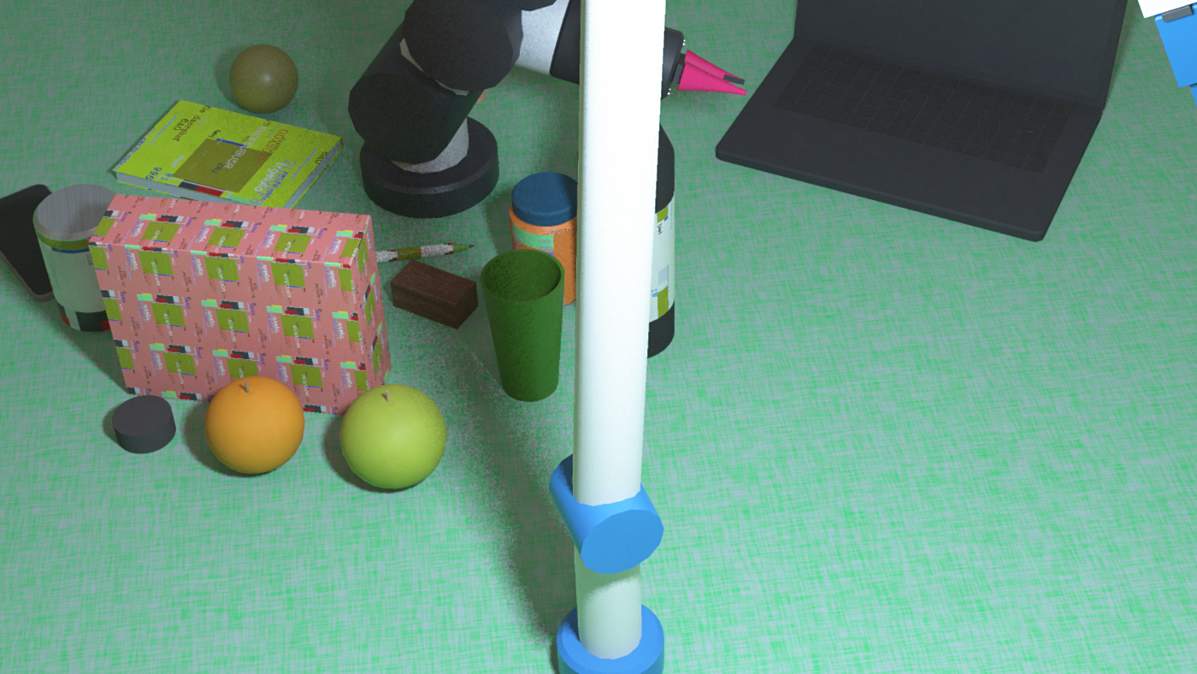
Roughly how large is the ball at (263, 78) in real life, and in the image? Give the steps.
True size ≈ 6.5 cm
Edge pixels: (263, 44), (263, 113)
Size in pixels = 113 - 44 = 69 px
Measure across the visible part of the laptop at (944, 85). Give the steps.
True size ≈ 31.4 cm
Edge pixels: (788, 45), (1097, 125)
Size in pixels = √((1097 - 788)² + (125 - 45)²) = 319 px
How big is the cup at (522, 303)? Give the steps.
True size ≈ 12.4 cm
Edge pixels: (522, 249), (522, 400)
Size in pixels = 400 - 249 = 151 px
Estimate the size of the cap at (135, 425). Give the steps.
True size ≈ 4.7 cm
Edge pixels: (114, 431), (173, 417)
Size in pixels = √((173 - 114)² + (431 - 417)²) = 61 px
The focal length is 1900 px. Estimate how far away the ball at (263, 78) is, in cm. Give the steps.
Distance from the camera = focal length · true size / size in pixels = 1900 · 6.5 / 69 = 179.0 cm
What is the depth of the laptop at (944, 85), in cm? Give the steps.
Distance from the camera = focal length · true size / size in pixels = 1900 · 31.4 / 319 = 187.0 cm
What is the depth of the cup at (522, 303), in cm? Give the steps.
Distance from the camera = focal length · true size / size in pixels = 1900 · 12.4 / 151 = 156.0 cm
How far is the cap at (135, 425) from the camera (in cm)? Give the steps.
Distance from the camera = focal length · true size / size in pixels = 1900 · 4.7 / 61 = 146.4 cm
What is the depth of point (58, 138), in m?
1.840
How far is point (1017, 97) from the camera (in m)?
1.823
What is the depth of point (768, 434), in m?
1.516
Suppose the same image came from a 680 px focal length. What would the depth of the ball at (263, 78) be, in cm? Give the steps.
Distance from the camera = focal length · true size / size in pixels = 680 · 6.5 / 69 = 64.1 cm
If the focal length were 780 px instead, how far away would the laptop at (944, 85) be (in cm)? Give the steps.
Distance from the camera = focal length · true size / size in pixels = 780 · 31.4 / 319 = 76.8 cm
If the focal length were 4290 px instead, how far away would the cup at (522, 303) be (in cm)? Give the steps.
Distance from the camera = focal length · true size / size in pixels = 4290 · 12.4 / 151 = 352.3 cm
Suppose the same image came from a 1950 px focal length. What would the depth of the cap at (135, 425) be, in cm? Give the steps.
Distance from the camera = focal length · true size / size in pixels = 1950 · 4.7 / 61 = 150.2 cm
